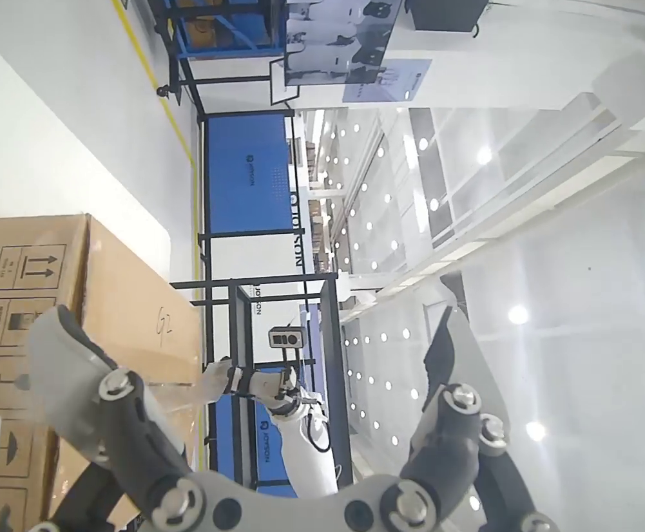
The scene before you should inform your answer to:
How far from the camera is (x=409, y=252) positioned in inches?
216.09

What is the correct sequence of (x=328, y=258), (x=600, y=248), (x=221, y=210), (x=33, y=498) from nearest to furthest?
(x=33, y=498) < (x=221, y=210) < (x=600, y=248) < (x=328, y=258)

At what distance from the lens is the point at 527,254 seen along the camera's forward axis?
15.292 feet

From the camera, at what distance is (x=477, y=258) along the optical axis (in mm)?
5286

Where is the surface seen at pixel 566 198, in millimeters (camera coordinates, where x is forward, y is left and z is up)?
(4407, -3302, 910)

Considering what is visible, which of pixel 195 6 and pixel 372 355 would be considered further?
pixel 372 355

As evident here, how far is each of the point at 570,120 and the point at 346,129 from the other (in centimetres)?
312.9

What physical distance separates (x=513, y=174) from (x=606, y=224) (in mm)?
1300

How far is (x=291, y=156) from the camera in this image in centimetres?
372.6

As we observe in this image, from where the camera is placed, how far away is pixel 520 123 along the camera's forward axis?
14.920ft

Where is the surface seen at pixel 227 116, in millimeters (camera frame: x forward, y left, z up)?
(3739, 1131, 1789)

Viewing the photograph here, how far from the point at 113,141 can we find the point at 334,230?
4674 millimetres

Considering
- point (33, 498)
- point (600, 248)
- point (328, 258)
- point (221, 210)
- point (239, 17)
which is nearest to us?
point (33, 498)

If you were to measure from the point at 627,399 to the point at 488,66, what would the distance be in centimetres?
402.3

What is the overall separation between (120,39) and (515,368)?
563.3 cm

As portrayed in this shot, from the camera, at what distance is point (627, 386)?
346.5 cm

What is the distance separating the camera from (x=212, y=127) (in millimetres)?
3677

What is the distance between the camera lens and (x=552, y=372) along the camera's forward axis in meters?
4.128

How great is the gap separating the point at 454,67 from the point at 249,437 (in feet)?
13.097

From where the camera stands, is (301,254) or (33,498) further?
(301,254)

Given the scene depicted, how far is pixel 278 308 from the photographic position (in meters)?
3.229

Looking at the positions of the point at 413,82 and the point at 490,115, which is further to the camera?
the point at 490,115

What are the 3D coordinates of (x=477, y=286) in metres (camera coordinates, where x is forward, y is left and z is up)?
(5.186, -2.519, -0.335)
